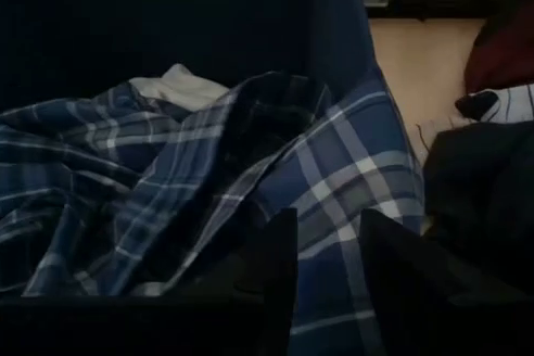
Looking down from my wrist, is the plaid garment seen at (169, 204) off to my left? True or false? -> true
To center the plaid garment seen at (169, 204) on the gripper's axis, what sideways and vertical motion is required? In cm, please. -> You'd move 7.6 cm to the left and 2.3 cm down.
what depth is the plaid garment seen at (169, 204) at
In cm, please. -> 17.5 cm from the camera.
